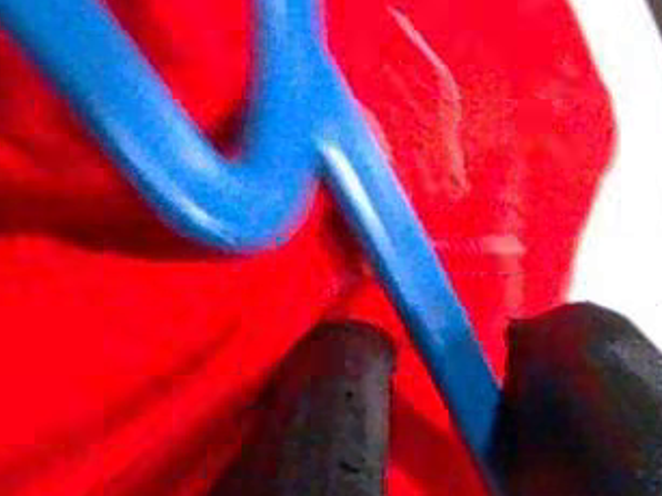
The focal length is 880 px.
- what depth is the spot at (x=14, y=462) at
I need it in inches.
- Close to 3.2 inches.
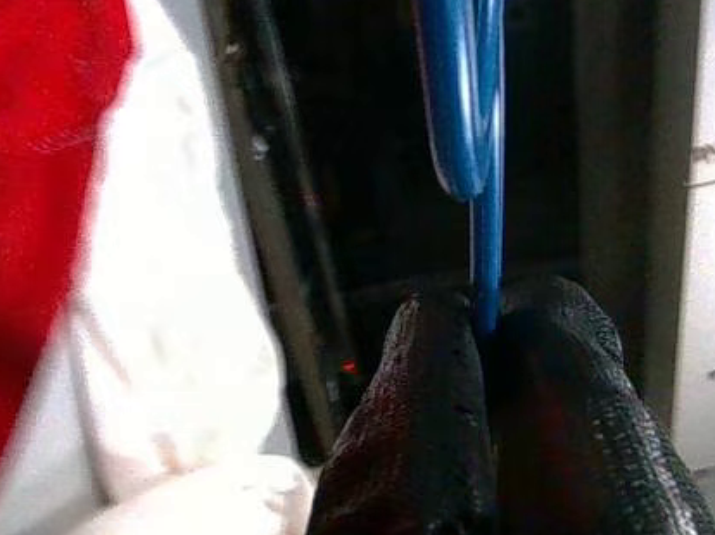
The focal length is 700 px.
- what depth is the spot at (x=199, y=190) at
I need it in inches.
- Close to 12.2 inches.
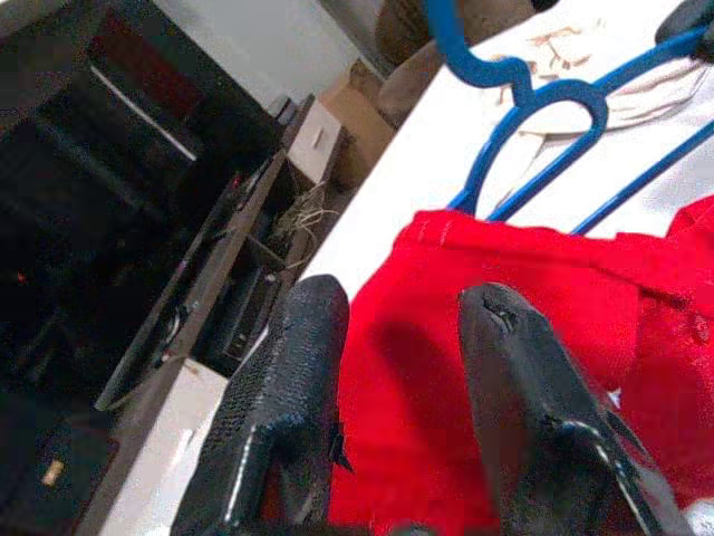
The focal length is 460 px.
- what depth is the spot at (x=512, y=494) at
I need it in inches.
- Close to 2.6 inches.
